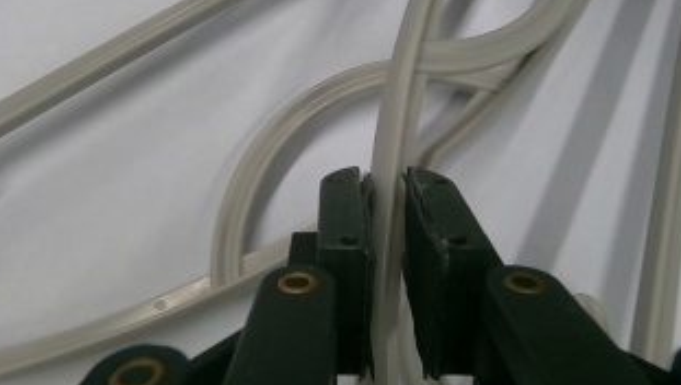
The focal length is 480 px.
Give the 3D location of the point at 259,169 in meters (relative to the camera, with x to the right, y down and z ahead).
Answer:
(-0.027, -0.008, 0.155)

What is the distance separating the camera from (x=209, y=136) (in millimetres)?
164

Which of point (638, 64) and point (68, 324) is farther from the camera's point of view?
point (638, 64)

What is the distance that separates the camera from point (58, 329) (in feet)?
0.474

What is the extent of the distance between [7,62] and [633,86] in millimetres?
232

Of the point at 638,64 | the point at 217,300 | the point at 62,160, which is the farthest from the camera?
the point at 638,64

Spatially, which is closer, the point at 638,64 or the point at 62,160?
the point at 62,160

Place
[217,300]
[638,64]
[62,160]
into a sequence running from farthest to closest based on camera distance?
[638,64], [62,160], [217,300]

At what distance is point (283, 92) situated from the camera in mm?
170

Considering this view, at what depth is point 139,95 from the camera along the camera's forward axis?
16.8 cm

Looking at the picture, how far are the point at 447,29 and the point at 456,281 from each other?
0.134m

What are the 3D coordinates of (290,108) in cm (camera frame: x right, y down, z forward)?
(-1.7, -2.9, 16.2)

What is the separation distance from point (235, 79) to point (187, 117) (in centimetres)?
2.2

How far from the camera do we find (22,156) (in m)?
0.159

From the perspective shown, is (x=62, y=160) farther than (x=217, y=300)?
Yes

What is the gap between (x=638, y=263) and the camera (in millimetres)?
159

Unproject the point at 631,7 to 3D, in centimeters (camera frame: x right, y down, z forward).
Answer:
(11.6, -7.4, 18.7)

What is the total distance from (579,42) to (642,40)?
0.084ft

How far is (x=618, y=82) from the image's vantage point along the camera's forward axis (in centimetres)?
17.8

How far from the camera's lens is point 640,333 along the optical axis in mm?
143

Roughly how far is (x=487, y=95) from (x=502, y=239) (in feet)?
0.168

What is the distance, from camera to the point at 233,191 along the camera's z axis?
0.150m

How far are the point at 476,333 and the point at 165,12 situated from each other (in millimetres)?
159
